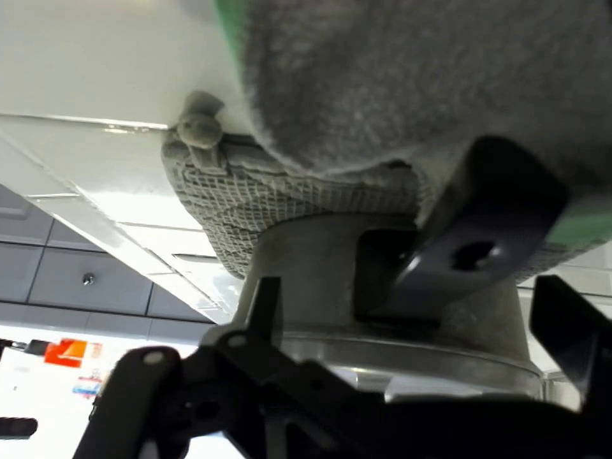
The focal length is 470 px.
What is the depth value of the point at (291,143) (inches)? 4 inches.
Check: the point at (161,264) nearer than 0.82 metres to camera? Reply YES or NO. YES.
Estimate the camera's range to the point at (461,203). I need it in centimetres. 9 centimetres.
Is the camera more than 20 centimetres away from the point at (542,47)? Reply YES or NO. NO.
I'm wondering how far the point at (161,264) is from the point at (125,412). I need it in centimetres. 29 centimetres.
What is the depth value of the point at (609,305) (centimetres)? 33 centimetres.
